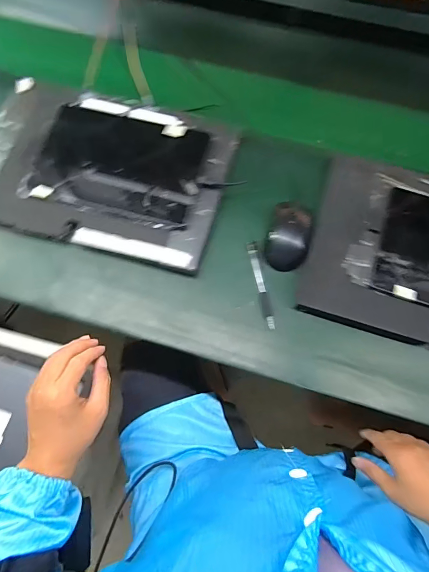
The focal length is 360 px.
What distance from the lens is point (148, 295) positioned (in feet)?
1.708

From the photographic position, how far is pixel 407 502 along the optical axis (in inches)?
17.43

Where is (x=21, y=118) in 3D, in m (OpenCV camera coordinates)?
(-0.318, -0.277, 0.586)

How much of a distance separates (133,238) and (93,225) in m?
0.061

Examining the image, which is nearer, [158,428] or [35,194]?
[35,194]

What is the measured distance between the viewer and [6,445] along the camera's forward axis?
54.0 cm

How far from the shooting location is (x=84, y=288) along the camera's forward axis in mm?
526

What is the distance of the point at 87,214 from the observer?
0.520 meters

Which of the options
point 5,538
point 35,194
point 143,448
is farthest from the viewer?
point 143,448

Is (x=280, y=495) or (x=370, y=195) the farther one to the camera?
(x=370, y=195)

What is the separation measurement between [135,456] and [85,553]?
0.641 ft

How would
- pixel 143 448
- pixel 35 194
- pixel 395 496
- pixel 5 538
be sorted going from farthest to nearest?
1. pixel 143 448
2. pixel 35 194
3. pixel 395 496
4. pixel 5 538

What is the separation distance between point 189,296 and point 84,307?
0.156 metres

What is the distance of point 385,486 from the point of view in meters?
0.469

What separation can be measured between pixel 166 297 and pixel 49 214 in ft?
0.696

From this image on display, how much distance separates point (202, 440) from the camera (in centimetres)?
59.4

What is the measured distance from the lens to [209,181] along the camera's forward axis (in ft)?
1.717

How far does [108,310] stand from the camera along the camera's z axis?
1.707 feet

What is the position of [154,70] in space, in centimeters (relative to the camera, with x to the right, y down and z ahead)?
(-9.3, -33.3, 55.0)

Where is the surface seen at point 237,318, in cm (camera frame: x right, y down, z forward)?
(3.3, 4.6, 50.5)

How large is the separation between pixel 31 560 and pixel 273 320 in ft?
1.224

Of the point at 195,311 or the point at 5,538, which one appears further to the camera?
the point at 195,311

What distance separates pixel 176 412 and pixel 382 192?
48.7 cm
